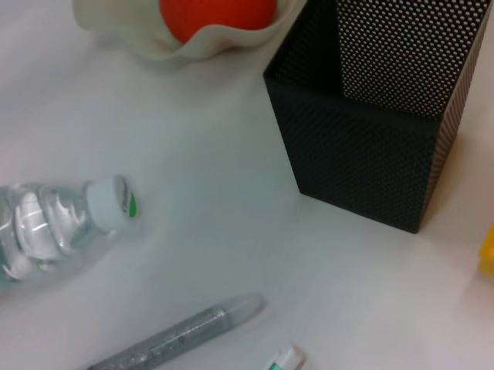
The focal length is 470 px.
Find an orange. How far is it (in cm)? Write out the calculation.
Position in the image: (217, 13)
Edge pixels: (165, 21), (271, 21)
Size in pixels = 271 − 165 = 106 px
True size ≈ 7.5 cm
Depth = focal length × true size ÷ size in pixels = 470 × 7.5 ÷ 106 = 33.3 cm
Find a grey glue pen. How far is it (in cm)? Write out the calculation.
Position in the image: (177, 340)
Edge pixels: (171, 327), (184, 353)
Size in pixels = √((184 − 171)² + (353 − 327)²) = 29 px
True size ≈ 1.5 cm
Depth = focal length × true size ÷ size in pixels = 470 × 1.5 ÷ 29 = 24.3 cm
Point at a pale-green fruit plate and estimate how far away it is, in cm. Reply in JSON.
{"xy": [186, 48], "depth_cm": 30.0}
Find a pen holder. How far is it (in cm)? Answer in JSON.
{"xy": [377, 146], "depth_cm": 19.3}
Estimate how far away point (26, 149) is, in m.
0.35
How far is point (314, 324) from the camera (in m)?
0.24
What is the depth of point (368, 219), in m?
0.26
